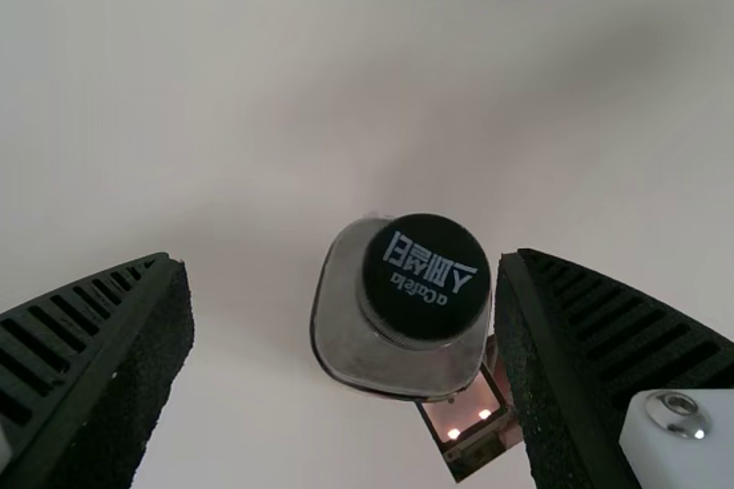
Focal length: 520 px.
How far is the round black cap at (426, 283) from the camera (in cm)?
15.0
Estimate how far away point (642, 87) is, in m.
0.383
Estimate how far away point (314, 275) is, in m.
0.315
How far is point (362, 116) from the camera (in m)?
0.352
